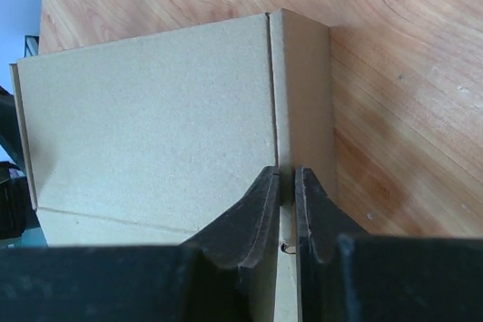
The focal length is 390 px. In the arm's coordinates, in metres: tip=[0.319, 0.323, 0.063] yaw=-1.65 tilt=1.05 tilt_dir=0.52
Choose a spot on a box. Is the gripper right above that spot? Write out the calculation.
Box: pixel (161, 113)
Spot straight below the gripper: (350, 161)
Offset right in the image ≈ -0.052 m
Offset up in the image ≈ 0.024 m
Image right, in the arm's axes = (cos(yaw), sin(yaw)) = (cos(-1.65), sin(-1.65)) = (-0.079, -0.997)
Image up, in the arm's axes = (-sin(yaw), cos(yaw)) = (0.997, -0.079)
Move = offset right × image right + offset up × image up = -0.052 × (-0.079, -0.997) + 0.024 × (0.997, -0.079) = (0.028, 0.050) m
Target = tip + move = (0.319, 0.323) + (0.028, 0.050) = (0.347, 0.373) m
Distance to move = √(0.028² + 0.050²) = 0.057 m
Lined up (within 0.02 m)? 0.057 ≥ 0.02, so no
